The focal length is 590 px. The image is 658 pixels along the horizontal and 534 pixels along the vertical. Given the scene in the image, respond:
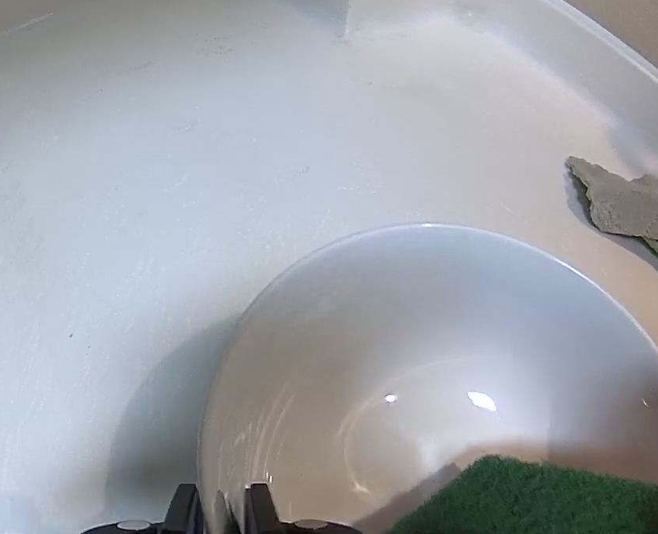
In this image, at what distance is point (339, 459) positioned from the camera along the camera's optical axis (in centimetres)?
19.7

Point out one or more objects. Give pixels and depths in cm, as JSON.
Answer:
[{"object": "white bowl", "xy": [444, 386], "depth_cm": 21.4}]

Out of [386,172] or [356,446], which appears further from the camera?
[386,172]

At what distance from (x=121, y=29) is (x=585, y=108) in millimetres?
359

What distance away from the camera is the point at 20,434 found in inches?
7.83

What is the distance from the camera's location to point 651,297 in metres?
0.308

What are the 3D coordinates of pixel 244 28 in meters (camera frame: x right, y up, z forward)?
(-0.056, 0.181, 0.414)

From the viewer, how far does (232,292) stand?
0.848ft

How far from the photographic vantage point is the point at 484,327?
0.206m

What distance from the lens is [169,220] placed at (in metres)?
0.280

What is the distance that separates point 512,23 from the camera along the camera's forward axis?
18.29 inches

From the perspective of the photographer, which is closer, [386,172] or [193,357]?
[193,357]

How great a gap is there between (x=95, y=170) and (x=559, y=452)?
26.2 cm

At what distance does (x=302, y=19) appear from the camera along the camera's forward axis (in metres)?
0.434

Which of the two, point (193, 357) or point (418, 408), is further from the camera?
point (193, 357)

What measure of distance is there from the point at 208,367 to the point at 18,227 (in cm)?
12.6

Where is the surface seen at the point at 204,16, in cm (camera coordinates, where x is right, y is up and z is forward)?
(-8.8, 19.9, 42.1)

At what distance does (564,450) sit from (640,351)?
0.049 metres
